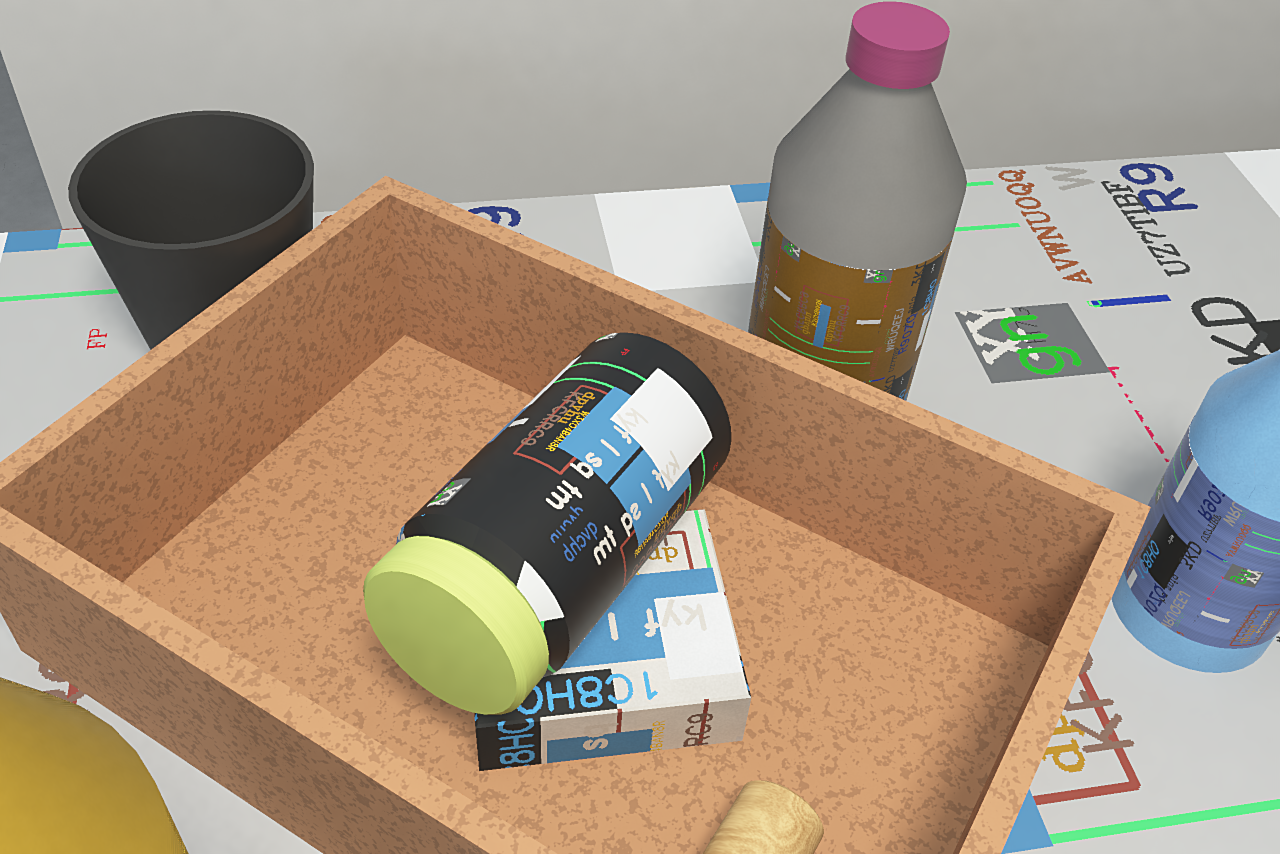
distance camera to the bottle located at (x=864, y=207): 40.4 centimetres
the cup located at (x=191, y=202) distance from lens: 51.0 centimetres
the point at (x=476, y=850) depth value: 30.6 centimetres
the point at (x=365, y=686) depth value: 41.5 centimetres
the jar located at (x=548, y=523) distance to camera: 35.6 centimetres
